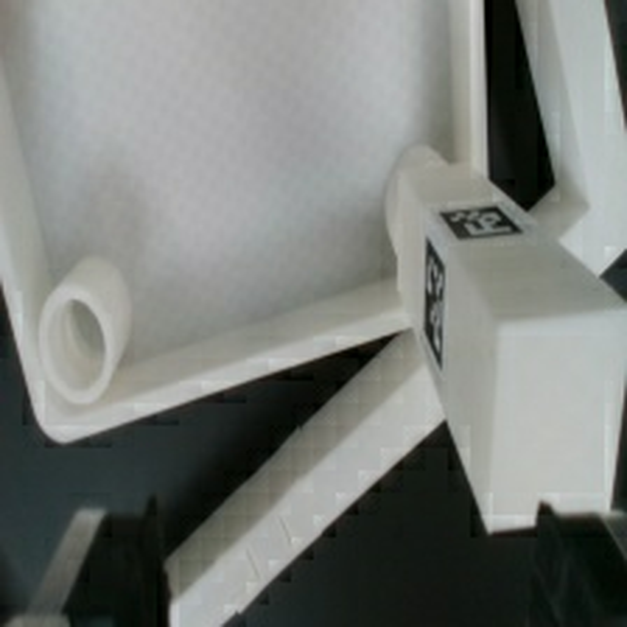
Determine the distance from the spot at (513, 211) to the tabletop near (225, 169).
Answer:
roughly 5.1 inches
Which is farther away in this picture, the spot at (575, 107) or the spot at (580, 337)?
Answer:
the spot at (575, 107)
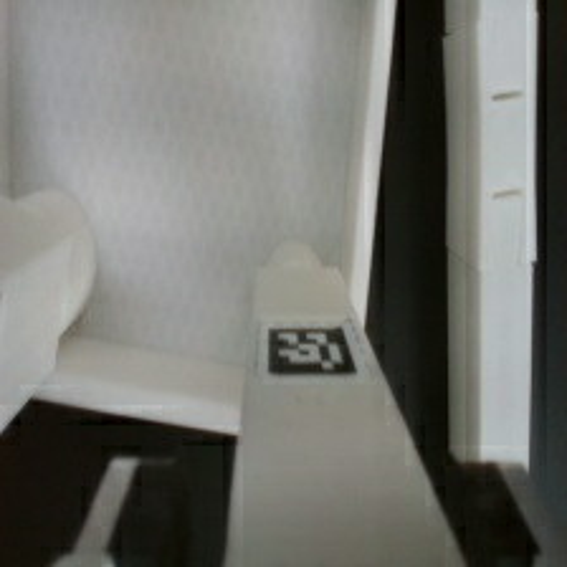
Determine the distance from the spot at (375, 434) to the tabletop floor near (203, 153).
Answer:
roughly 4.7 inches
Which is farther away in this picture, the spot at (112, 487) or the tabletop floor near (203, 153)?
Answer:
the tabletop floor near (203, 153)
